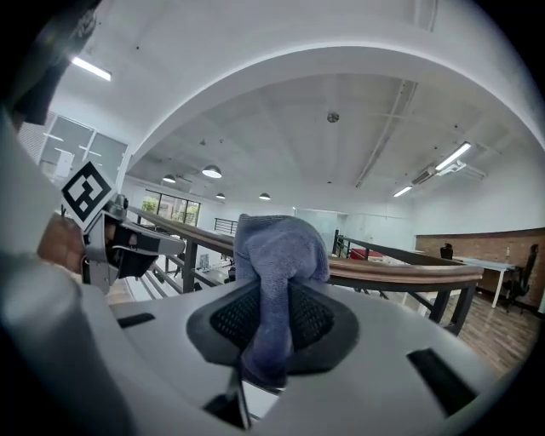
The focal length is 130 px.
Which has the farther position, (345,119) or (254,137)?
(254,137)

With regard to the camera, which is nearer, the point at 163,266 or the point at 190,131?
the point at 190,131

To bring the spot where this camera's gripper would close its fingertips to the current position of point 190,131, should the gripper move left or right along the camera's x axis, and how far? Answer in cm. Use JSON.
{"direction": "left", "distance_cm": 273.8}

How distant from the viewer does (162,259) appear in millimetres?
6032

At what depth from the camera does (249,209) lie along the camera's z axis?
324.09 inches

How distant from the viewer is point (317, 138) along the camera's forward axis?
3.310 metres

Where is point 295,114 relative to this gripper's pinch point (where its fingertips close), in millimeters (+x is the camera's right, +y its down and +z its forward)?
(523, -2453, 2492)

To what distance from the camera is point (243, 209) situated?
841.1 cm

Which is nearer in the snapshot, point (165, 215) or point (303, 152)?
point (303, 152)

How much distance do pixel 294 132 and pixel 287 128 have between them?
24.3cm

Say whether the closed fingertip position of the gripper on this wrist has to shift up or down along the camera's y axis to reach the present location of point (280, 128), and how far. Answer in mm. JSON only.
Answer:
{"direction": "up", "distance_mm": 2443}

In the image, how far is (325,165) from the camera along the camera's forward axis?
15.497 feet

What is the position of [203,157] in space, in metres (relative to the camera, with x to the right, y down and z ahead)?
(-3.224, -2.625, 5.212)

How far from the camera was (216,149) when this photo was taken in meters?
4.515

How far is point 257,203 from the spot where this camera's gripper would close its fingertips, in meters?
7.977

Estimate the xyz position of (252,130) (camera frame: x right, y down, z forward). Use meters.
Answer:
(-0.616, -2.490, 3.383)

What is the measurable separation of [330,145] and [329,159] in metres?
0.839

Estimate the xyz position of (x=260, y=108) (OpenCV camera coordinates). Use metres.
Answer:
(-0.315, -2.536, 2.547)

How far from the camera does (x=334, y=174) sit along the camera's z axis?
5.317 meters

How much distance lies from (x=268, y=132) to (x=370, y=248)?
146.87 inches

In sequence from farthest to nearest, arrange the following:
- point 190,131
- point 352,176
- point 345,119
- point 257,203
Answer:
point 257,203 > point 352,176 > point 190,131 > point 345,119

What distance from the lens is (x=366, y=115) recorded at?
200.6cm

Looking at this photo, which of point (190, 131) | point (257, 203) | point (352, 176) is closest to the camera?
point (190, 131)

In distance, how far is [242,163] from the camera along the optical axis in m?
5.537

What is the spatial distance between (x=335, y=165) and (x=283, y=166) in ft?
7.093

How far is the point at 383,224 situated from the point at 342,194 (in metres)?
2.459

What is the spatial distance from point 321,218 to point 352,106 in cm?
673.7
